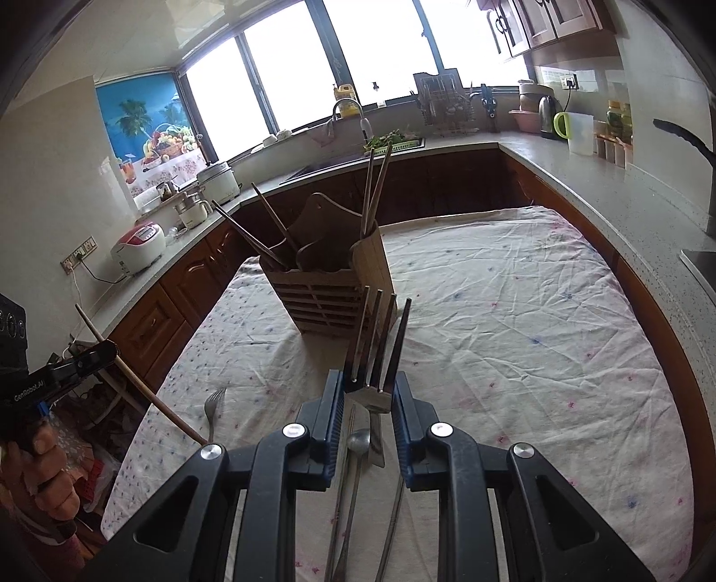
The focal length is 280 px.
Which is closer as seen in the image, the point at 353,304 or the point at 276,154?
the point at 353,304

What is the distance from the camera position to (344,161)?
144.2 cm

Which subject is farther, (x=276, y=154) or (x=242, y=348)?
(x=276, y=154)

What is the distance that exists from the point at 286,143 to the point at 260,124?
0.413 metres

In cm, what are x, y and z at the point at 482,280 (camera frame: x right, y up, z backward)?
(17.8, 4.0, -38.8)

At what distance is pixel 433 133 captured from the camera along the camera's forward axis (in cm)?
136.8

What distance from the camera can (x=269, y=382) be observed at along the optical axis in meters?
0.351

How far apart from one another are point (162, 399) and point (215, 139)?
242.2 centimetres

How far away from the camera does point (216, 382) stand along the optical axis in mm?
383

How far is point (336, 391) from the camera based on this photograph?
103mm

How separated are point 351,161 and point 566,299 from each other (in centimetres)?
125.4

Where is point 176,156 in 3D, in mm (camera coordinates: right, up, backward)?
(-1505, 1207, -1584)

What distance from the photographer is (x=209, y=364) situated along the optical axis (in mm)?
421

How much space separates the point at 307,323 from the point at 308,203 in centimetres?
16.8

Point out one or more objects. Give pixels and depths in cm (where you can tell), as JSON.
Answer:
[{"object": "bench", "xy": [515, 336], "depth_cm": 29.6}, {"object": "spoon", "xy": [359, 441], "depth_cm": 24.8}, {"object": "steel fork", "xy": [378, 354]}]

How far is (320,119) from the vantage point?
5.422 ft

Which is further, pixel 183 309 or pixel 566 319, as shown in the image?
pixel 183 309

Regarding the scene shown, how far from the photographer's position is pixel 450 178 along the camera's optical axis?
44.93 inches
